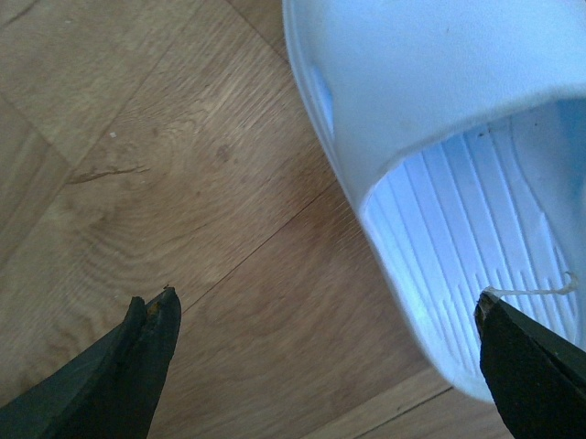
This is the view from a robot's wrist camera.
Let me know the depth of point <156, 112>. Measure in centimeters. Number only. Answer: 19.3
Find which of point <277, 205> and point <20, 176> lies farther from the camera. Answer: point <20, 176>
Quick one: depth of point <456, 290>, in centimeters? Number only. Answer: 17.0
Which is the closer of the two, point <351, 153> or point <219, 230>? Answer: point <351, 153>
